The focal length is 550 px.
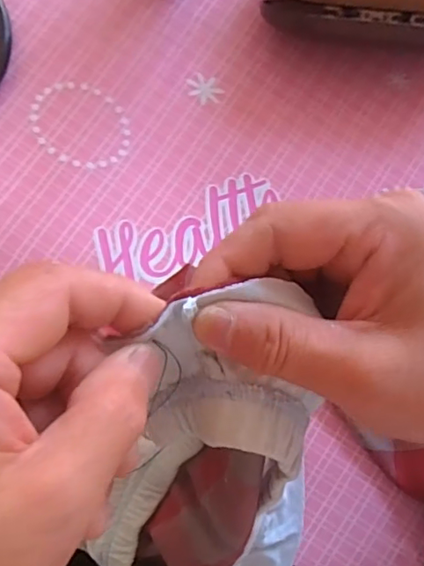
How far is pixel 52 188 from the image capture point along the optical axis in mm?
355

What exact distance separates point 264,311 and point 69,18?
0.983 ft

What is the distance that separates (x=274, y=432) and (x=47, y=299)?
0.286 feet

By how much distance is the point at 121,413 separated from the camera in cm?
14.9

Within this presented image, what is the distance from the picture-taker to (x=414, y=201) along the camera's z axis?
0.574ft

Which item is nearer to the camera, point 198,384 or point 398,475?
point 198,384

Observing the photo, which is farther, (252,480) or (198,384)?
(252,480)

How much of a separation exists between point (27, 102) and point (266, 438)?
0.935 feet

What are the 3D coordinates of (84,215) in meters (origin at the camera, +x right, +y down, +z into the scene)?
(-0.078, -0.039, 0.350)

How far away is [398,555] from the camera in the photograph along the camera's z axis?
0.308m

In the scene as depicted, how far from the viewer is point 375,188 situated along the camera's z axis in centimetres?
37.5

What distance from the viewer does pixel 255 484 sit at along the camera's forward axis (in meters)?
0.232

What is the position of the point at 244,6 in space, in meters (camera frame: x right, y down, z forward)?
(0.022, -0.179, 0.399)

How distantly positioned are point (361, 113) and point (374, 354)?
0.268m

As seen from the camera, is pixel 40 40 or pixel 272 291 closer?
pixel 272 291

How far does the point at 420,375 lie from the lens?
16.3 centimetres

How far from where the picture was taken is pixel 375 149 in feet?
1.253

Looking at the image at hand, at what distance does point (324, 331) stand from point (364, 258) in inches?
1.00

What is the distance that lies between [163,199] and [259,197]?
62mm

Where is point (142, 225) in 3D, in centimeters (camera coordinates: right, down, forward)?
(-4.2, -3.3, 35.1)

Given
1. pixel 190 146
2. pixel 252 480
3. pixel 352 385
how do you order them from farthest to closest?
pixel 190 146
pixel 252 480
pixel 352 385

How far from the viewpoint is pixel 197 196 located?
362 millimetres

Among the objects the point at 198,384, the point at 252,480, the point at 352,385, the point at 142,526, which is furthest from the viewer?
the point at 142,526
